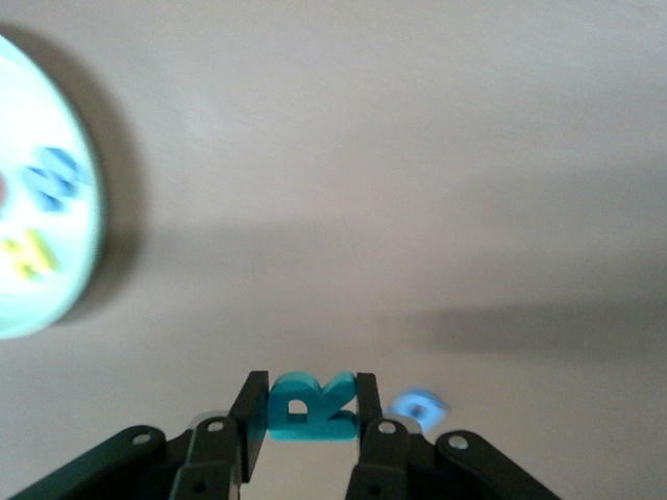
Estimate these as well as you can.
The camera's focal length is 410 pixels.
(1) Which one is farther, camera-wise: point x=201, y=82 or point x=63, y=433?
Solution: Farther: point x=63, y=433
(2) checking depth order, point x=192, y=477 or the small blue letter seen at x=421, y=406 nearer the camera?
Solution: The closer one is point x=192, y=477.
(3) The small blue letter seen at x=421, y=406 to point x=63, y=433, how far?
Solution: 11.0 in
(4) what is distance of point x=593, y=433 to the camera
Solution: It's about 9.5 in away.
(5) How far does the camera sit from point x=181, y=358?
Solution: Estimated at 10.9 in.
